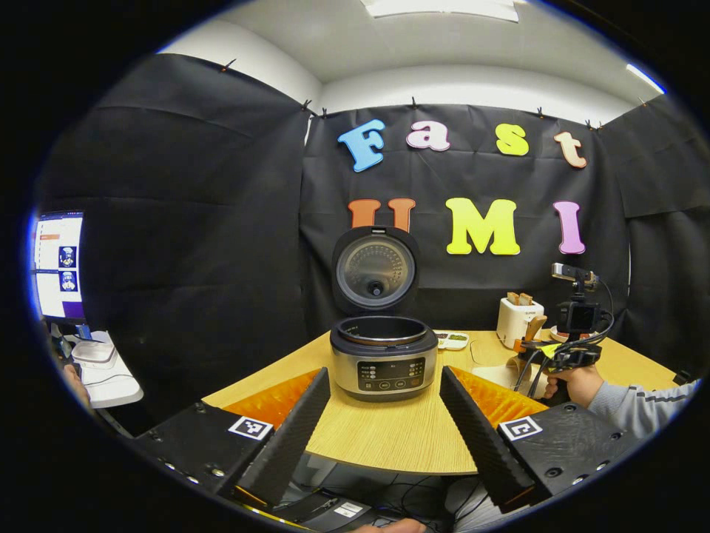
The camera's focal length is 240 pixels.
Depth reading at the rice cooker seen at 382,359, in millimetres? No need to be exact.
378 mm

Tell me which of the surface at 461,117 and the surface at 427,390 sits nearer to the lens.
The surface at 427,390

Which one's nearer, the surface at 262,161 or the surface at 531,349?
The surface at 531,349

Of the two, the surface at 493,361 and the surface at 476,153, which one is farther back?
The surface at 476,153

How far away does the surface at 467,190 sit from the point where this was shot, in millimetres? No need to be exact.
962 mm

